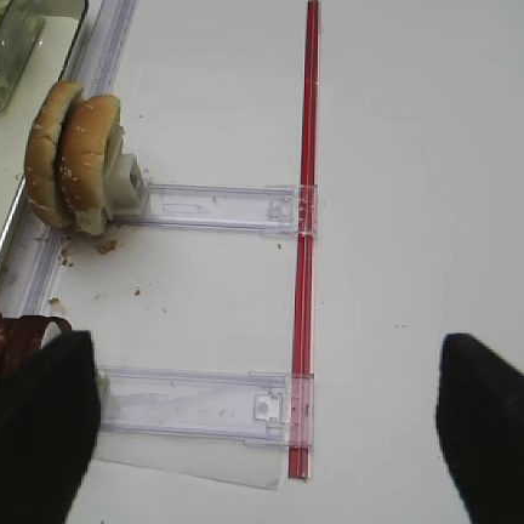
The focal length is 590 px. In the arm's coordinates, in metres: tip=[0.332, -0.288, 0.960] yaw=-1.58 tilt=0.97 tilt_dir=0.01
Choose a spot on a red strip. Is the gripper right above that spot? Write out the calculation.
Red strip: at (305, 269)
Going straight down, the gripper lands at: (277, 522)
Error right in the picture ≈ 0.019 m
Error up in the picture ≈ 0.143 m
Picture right, in the arm's axes = (cos(yaw), sin(yaw)) = (cos(-1.58), sin(-1.58)) = (-0.009, -1.000)
Picture up, in the arm's axes = (-sin(yaw), cos(yaw)) = (1.000, -0.009)
Move = error right × picture right + error up × picture up = 0.019 × (-0.009, -1.000) + 0.143 × (1.000, -0.009) = (0.143, -0.020) m
Target = tip + move = (0.332, -0.288) + (0.143, -0.020) = (0.475, -0.308) m
Length of the move = √(0.143² + (-0.020)²) = 0.144 m
Lined up (within 0.02 m)? 0.144 ≥ 0.02, so no
